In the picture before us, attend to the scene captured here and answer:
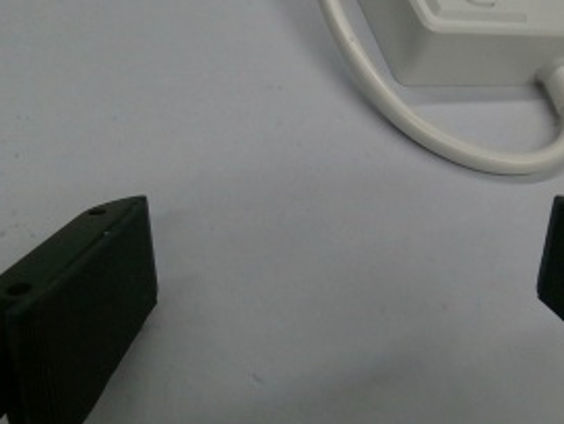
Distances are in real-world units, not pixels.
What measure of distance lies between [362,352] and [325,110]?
3.05 inches

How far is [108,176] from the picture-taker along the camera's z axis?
12.0 cm

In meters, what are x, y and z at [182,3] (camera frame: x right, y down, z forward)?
(-0.035, -0.074, 0.161)

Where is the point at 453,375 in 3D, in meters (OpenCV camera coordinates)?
(0.042, 0.040, 0.106)

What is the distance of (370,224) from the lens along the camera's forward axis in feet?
0.412

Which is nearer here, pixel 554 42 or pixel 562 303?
pixel 562 303

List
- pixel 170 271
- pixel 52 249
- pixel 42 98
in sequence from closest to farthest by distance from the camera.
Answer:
pixel 52 249 < pixel 170 271 < pixel 42 98

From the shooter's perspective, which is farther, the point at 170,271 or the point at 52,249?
the point at 170,271

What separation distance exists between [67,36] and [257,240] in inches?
3.55

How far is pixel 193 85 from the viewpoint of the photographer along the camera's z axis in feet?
0.465

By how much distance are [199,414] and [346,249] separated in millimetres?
54

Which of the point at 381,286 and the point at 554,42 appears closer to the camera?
the point at 381,286

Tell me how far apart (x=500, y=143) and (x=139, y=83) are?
0.121m

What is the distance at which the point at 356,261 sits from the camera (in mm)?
119

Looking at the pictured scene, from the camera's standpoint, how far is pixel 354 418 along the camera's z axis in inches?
3.87

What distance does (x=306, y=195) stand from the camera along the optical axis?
0.127 m

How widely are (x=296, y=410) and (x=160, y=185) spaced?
6.6cm

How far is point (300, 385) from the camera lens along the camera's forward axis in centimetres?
10.0

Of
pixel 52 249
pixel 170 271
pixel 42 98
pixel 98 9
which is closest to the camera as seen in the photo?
pixel 52 249

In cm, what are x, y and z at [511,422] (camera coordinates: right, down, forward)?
(5.5, 5.1, 10.3)

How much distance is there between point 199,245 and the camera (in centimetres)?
11.4

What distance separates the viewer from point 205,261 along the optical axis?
0.112 m

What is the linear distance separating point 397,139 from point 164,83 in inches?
2.96
